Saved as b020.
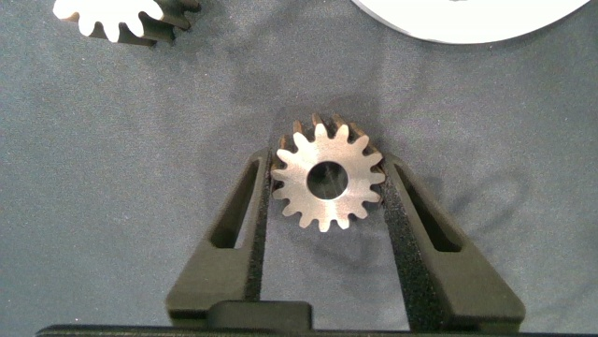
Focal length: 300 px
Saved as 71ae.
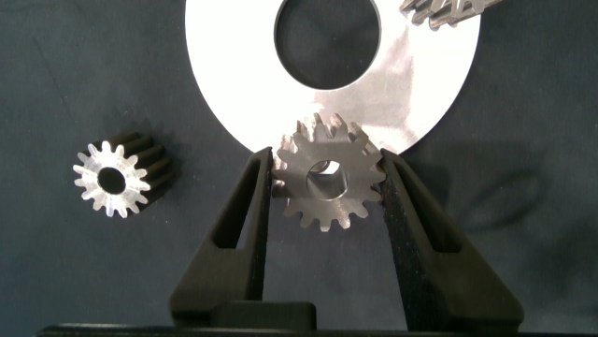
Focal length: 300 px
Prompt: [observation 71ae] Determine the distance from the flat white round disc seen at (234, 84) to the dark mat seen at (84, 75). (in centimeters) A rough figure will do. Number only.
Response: 8

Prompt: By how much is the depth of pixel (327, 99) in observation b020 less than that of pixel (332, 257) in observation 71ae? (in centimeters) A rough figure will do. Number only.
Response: 6

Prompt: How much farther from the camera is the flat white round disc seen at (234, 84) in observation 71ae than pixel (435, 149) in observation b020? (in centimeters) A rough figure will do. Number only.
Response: 2

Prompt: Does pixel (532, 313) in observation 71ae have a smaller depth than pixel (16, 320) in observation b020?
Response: no

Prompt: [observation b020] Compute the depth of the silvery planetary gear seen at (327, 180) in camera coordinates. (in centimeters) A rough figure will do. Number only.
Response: 13

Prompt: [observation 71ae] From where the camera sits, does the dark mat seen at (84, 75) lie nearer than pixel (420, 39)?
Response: no

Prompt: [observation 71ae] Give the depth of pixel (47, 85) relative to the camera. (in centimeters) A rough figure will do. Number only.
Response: 17

